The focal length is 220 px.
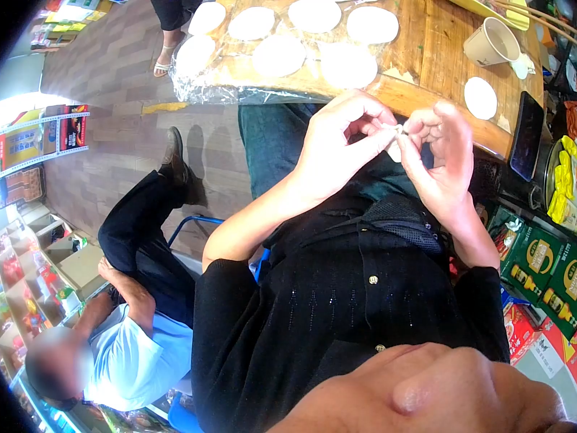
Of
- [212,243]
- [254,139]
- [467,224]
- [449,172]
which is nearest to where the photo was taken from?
[449,172]

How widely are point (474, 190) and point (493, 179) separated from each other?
11.0 cm

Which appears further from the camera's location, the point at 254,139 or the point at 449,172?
the point at 254,139

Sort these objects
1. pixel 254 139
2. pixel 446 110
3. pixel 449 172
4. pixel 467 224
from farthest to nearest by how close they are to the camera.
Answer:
pixel 254 139 > pixel 467 224 > pixel 449 172 > pixel 446 110

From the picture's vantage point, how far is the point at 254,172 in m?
0.423

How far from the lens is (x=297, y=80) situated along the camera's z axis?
280 millimetres

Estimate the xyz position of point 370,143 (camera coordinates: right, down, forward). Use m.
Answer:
(0.075, -0.069, 0.189)

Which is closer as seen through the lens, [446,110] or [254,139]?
[446,110]

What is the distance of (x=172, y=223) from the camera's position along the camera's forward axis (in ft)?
3.883

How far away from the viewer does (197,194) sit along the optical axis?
1063 mm

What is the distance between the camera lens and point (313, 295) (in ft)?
0.801

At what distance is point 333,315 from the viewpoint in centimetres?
22.1

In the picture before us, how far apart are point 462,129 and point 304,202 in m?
0.168

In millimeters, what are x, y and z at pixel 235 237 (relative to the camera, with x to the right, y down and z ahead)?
(-73, 29, 301)

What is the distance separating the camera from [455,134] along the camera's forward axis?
126 mm

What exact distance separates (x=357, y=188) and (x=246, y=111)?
0.843ft

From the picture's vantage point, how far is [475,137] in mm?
234

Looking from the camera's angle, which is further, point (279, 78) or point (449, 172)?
point (279, 78)

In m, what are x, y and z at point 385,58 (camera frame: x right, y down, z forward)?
(0.136, -0.232, 0.240)

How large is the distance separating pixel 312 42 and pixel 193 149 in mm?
955

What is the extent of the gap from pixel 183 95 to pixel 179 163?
0.654m

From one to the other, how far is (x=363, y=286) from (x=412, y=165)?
0.148 metres

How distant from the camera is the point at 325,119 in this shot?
0.598 ft
